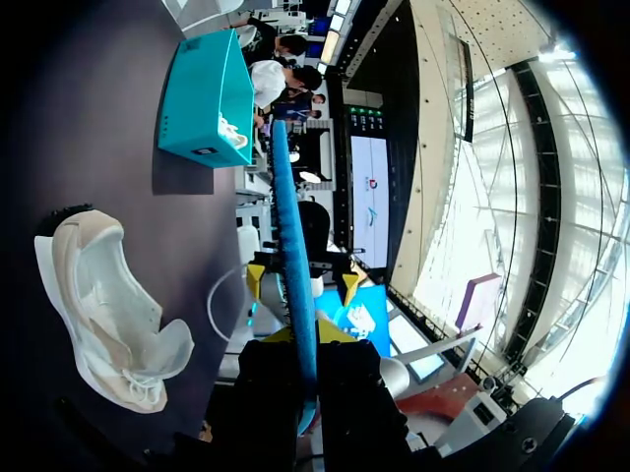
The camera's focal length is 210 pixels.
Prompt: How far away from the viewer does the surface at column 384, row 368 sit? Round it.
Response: 44 cm

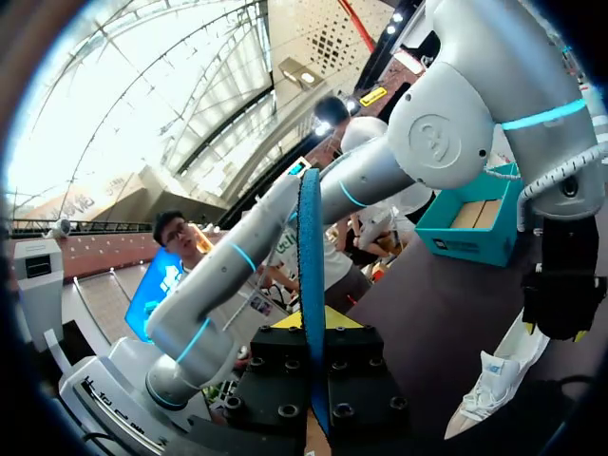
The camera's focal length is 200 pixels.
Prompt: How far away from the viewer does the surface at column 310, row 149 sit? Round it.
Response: 724 cm

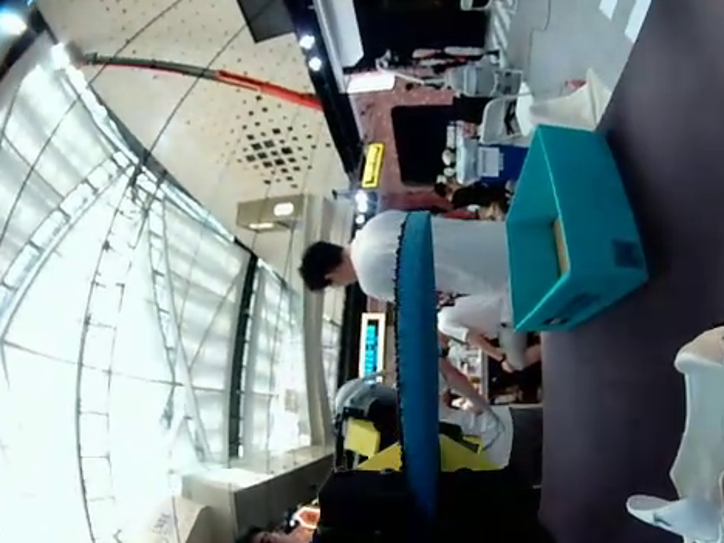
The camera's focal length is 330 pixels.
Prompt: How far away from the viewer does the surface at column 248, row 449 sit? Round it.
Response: 581 cm

